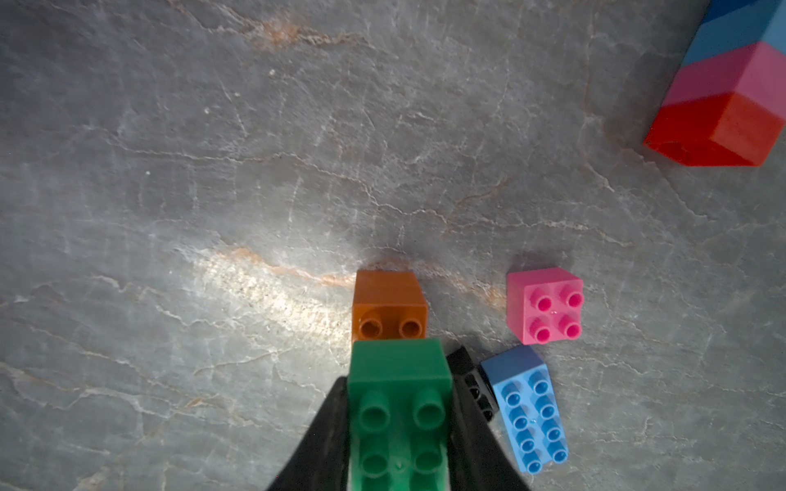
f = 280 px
Question: Suppose the light blue brick at (517, 372) and the green brick at (399, 382) swapped spots. In the image, which side of the green brick at (399, 382) would the light blue brick at (517, 372) then be on: right or left?
Answer: Left.

Question: After a quarter turn counterclockwise, is the pink square studded plastic brick at (544, 292) above or below the green brick at (399, 382)?
Answer: Above.

Question: Which wording, farther from or closer to, turns 'the green brick at (399, 382) is ___ the lens than the pink square studded plastic brick at (544, 292)' into a correct statement?
Answer: Closer to.

Question: If a tag for the gripper must sit beside it facing the light blue brick at (517, 372), should it go on the gripper's right or left side?
Answer: Right.

Question: Would turning the camera left reduce the error in centring the pink square studded plastic brick at (544, 292)?
Answer: No.

Question: Moving straight at a fixed speed, which of the green brick at (399, 382) or the light blue brick at (517, 372) would take the camera more seconds to touch?
Answer: The light blue brick.

